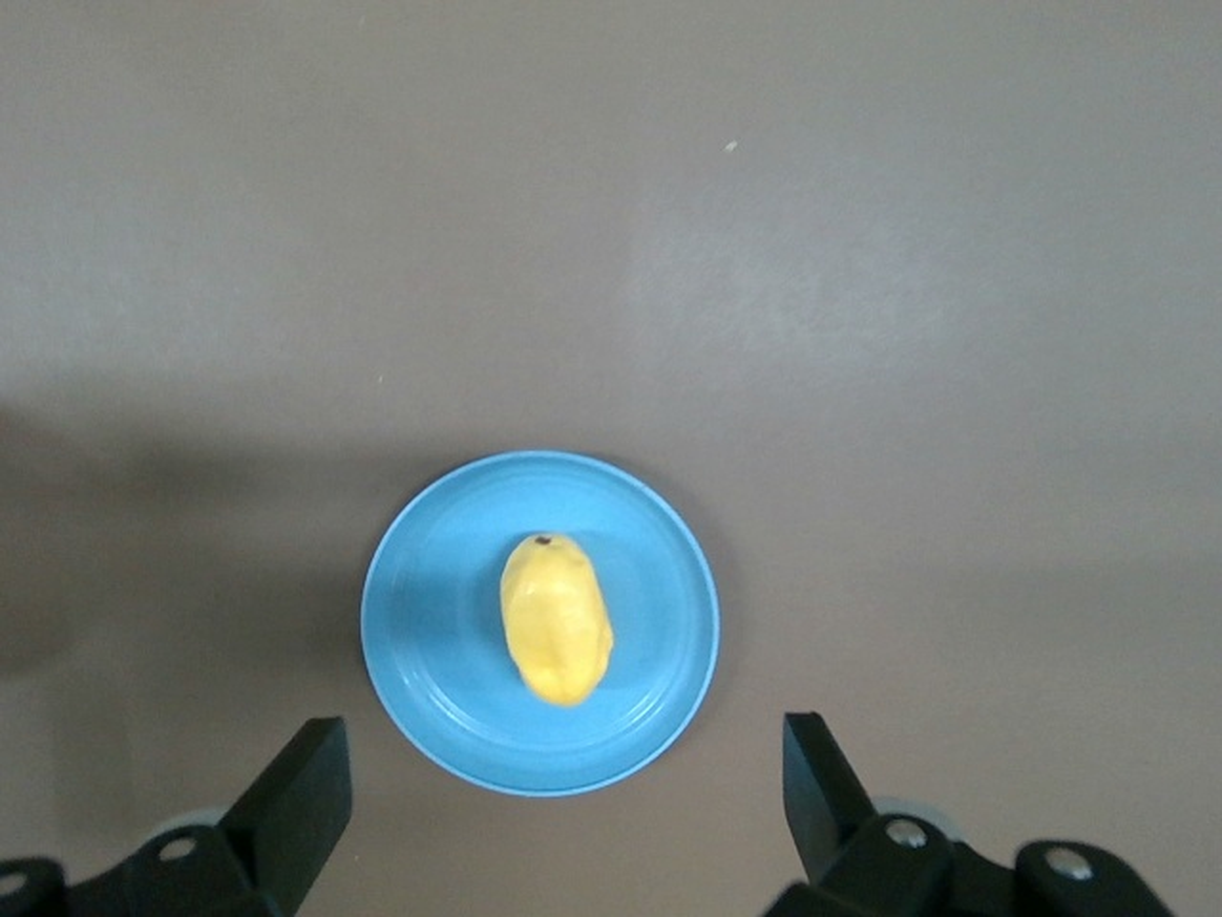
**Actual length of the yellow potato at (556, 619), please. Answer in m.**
0.086

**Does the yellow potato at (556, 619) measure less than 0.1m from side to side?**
yep

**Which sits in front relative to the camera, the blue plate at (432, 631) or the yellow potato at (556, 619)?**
yellow potato

